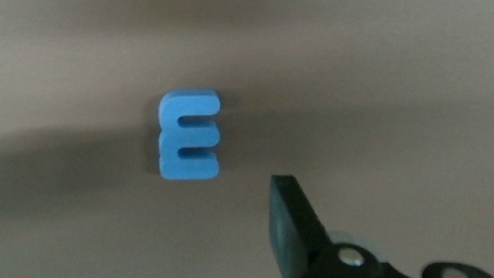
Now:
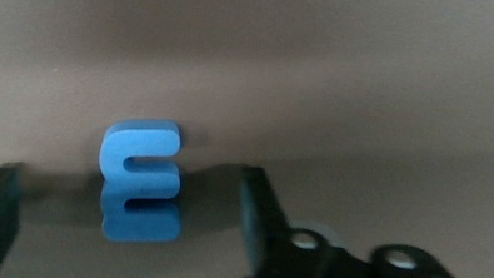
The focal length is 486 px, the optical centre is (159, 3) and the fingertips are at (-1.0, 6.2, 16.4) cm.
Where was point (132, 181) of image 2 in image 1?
[184, 134]
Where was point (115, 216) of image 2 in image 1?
[171, 160]
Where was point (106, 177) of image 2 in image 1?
[164, 130]
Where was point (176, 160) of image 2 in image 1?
[217, 118]
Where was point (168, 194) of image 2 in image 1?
[210, 144]
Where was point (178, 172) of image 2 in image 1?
[218, 127]
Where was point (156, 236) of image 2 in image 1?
[203, 174]
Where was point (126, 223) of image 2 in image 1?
[179, 166]
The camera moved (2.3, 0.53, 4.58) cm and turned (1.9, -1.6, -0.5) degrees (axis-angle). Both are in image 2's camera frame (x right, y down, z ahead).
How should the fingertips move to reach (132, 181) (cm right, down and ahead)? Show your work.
In image 1: (184, 134)
Lens distortion: small
Corrected for the turn = (184, 134) rotated by (-1.9, 1.6, 0.5) degrees = (197, 152)
Disparity in x = 197 − 132 = 65 px
Pixels from centre = 197 − 159 = 38 px
Depth = (focal length × move right − pixels from centre × move ahead) ÷ disparity = (486 × 2.3 − 38 × 4.58) ÷ 65 = (1117.8 − 174.04) ÷ 65 = 943.76 ÷ 65 = 14.5 cm
Right of the camera = (x − centre x) × depth ÷ focal length = (132 − 159) × 14.5 ÷ 486 = -0.8 cm
Down from the camera = (y − centre y) × depth ÷ focal length = (181 − 3) × 14.5 ÷ 486 = 5.3 cm
Offset = (right, down, depth) − fingertips = (-0.8, 5.3, 14.5) − (-1.0, 6.2, 16.4) = (0.2, -0.9, -1.9) cm
Between the fingers? yes
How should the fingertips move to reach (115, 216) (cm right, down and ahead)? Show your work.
In image 1: (171, 160)
Lens distortion: small
Corrected for the turn = (171, 160) rotated by (-1.9, 1.6, 0.5) degrees = (183, 178)
Disparity in x = 183 − 115 = 68 px
Pixels from centre = 183 − 159 = 24 px
Depth = (focal length × move right − pixels from centre × move ahead) ÷ disparity = (486 × 2.3 − 24 × 4.58) ÷ 68 = (1117.8 − 109.92) ÷ 68 = 1007.88 ÷ 68 = 14.8 cm
Right of the camera = (x − centre x) × depth ÷ focal length = (115 − 159) × 14.8 ÷ 486 = -1.3 cm
Down from the camera = (y − centre y) × depth ÷ focal length = (216 − 3) × 14.8 ÷ 486 = 6.5 cm
Offset = (right, down, depth) − fingertips = (-1.3, 6.5, 14.8) − (-1.0, 6.2, 16.4) = (-0.3, 0.3, -1.6) cm
Between the fingers? yes
